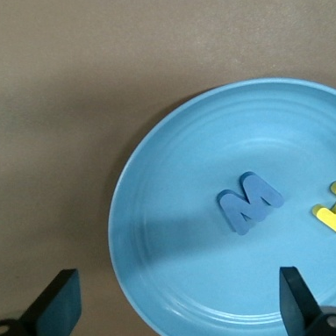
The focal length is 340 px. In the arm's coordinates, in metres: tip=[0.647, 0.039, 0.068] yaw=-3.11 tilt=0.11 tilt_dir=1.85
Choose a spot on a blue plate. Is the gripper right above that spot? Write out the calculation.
Blue plate: pixel (117, 218)
Spot straight below the gripper: (183, 214)
Error right in the picture ≈ -0.039 m
Error up in the picture ≈ 0.007 m
Picture right, in the arm's axes = (cos(yaw), sin(yaw)) = (cos(-3.11), sin(-3.11)) = (-1.000, -0.032)
Picture up, in the arm's axes = (-sin(yaw), cos(yaw)) = (0.032, -1.000)
Move = error right × picture right + error up × picture up = -0.039 × (-1.000, -0.032) + 0.007 × (0.032, -1.000) = (0.039, -0.006) m
Target = tip + move = (0.647, 0.039) + (0.039, -0.006) = (0.686, 0.033) m
Distance to move = √(0.039² + (-0.006)²) = 0.039 m
Lined up (within 0.02 m)? 0.039 ≥ 0.02, so no
